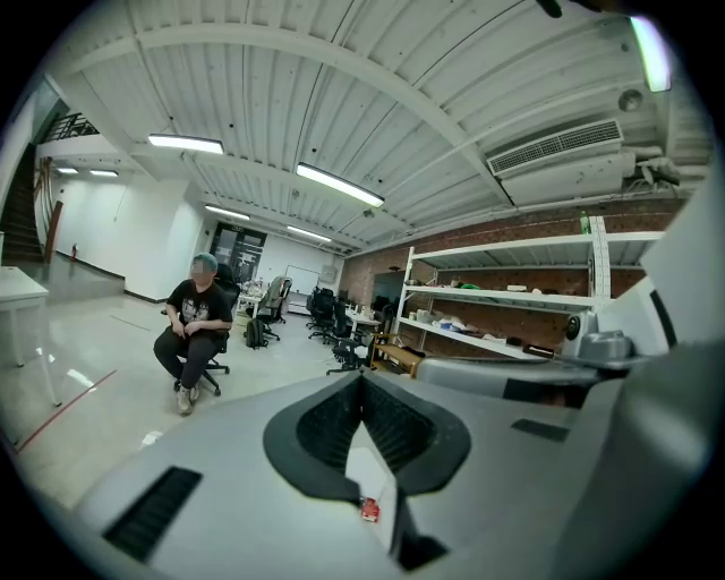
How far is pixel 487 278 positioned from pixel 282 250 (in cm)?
510.5

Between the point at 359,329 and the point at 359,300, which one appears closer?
the point at 359,329

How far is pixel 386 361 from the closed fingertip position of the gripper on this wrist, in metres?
2.027

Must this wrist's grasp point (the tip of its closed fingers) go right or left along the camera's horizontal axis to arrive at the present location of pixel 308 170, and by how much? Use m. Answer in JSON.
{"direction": "left", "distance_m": 0.616}

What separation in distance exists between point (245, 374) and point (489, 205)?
387.0 cm

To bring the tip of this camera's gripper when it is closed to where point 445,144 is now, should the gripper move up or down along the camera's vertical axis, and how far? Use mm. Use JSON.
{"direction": "up", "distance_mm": 1578}

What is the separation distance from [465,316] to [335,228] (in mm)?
3801

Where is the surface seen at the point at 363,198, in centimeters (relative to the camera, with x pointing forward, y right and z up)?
(211.5, 2.2, 122.2)

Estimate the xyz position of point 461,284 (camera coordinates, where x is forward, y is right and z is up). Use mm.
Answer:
(1644, 1050, 58)

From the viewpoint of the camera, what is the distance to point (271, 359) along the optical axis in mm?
2147

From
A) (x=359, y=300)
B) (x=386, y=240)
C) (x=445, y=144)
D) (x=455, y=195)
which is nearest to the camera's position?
(x=445, y=144)

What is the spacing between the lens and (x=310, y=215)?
3932mm

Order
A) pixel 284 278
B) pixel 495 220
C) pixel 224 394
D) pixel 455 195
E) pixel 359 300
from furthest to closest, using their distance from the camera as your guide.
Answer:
pixel 359 300 > pixel 284 278 > pixel 455 195 > pixel 495 220 > pixel 224 394

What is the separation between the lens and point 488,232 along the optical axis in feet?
6.099

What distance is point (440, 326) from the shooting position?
166.3 cm

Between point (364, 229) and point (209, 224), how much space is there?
453.7 cm

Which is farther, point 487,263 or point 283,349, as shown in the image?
point 283,349

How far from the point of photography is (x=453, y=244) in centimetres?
233.7

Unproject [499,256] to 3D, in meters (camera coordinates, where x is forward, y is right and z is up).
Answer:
(1.402, 1.352, 0.334)

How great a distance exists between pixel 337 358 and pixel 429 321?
1739mm

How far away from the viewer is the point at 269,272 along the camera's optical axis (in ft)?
15.518

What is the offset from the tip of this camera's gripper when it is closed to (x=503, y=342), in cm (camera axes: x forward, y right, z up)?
(107.2, 120.6, -39.4)

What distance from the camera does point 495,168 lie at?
45.41 inches

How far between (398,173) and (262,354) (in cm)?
316.7

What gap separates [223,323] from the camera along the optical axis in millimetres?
1150

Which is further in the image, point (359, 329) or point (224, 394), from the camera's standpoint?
point (359, 329)

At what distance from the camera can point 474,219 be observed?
1.970 metres
